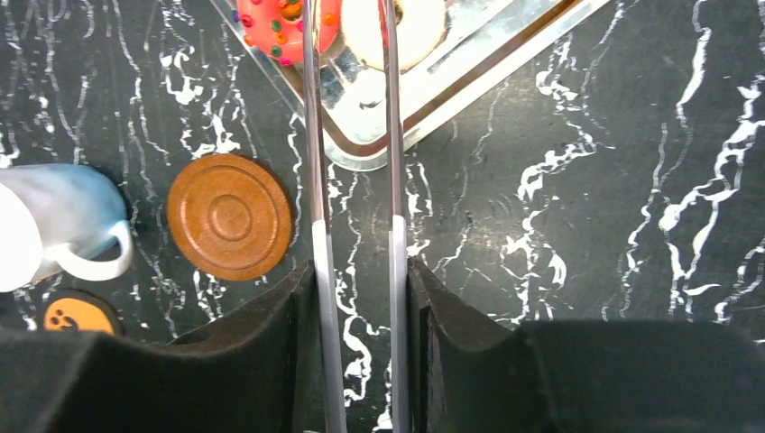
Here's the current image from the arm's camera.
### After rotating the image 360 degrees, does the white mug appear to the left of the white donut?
yes

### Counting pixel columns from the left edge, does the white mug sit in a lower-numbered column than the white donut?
yes

